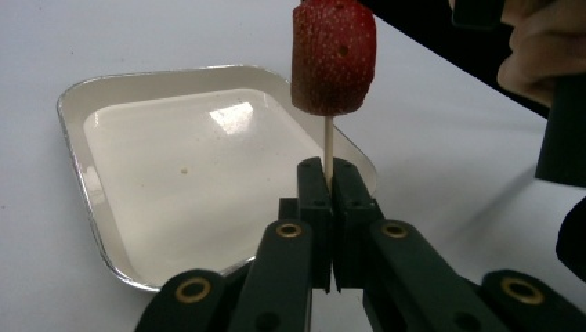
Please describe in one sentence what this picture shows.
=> A dark gripper holds a thin stick with a red, speckled, strawberry-like piece on its end, near a shallow white tray with a silvery rim on a pale surface.
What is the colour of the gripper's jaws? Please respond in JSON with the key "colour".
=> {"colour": "black"}
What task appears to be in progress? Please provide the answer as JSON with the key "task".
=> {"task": "handling a red, fruit-like piece on a stick near a tray"}
Which has the lower depth value, point (79, 64) or point (64, 226)? Reply in plain English.
=> point (64, 226)
How much distance separates the camera from the foil tray @ (76, 132)? Measure in inches. A rough figure will do. Reply in plain English.
=> Its depth is about 7in.
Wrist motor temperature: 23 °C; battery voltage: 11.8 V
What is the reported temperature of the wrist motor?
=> The wrist motor temperature is 23 °C.
I wonder if point (413, 54) is further away from the camera than point (17, 121).
=> Yes
